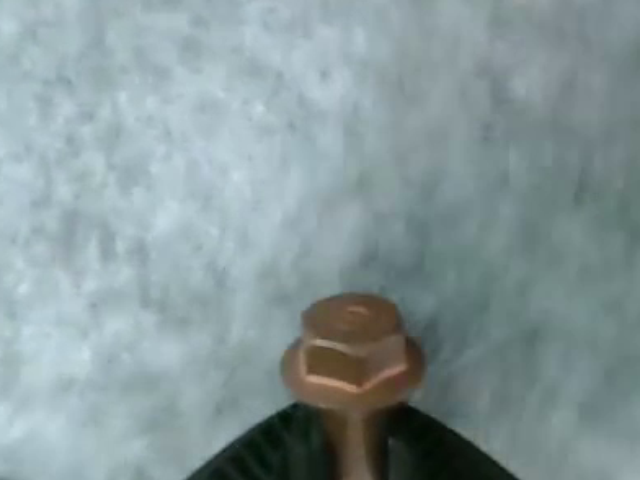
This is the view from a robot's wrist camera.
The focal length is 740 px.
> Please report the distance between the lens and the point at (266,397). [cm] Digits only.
12.5
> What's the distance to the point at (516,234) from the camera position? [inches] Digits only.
4.2
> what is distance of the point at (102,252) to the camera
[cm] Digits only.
11.7
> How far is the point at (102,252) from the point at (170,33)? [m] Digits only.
0.035
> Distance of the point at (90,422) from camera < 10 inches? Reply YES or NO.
YES
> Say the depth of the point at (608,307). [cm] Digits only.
11.0
